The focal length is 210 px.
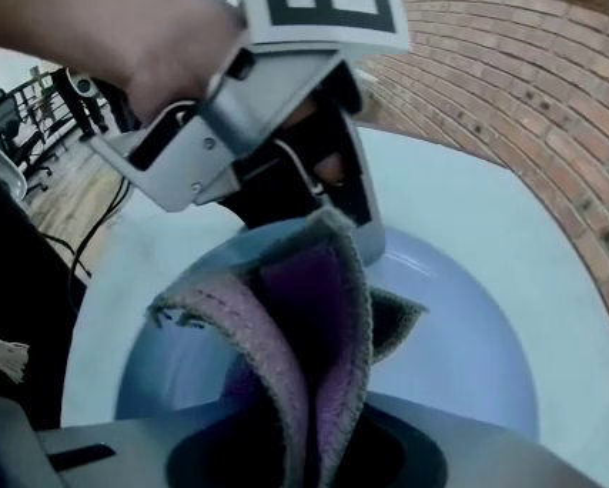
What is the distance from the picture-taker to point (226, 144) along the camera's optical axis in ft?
0.272

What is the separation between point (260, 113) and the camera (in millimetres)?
74

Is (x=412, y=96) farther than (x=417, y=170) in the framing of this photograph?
Yes

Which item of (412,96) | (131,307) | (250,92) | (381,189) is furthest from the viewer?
(412,96)

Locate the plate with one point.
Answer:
(467,338)

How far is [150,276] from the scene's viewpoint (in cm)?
14.5

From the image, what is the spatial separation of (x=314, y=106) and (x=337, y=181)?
3.7 cm

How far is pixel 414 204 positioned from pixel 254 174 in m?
0.207

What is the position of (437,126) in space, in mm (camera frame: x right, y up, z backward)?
(515, 486, -739)

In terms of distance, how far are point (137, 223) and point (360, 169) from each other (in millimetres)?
197

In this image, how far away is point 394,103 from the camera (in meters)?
1.022

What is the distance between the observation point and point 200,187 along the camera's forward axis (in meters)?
0.097

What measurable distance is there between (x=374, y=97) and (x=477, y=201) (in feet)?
4.244

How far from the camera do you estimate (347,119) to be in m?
0.086

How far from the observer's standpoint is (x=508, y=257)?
21.5 centimetres

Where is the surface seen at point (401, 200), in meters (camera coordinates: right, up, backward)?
(0.117, 0.055, -0.249)

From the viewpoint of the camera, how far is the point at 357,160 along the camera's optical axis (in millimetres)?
97

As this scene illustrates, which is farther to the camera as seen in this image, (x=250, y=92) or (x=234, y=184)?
(x=234, y=184)
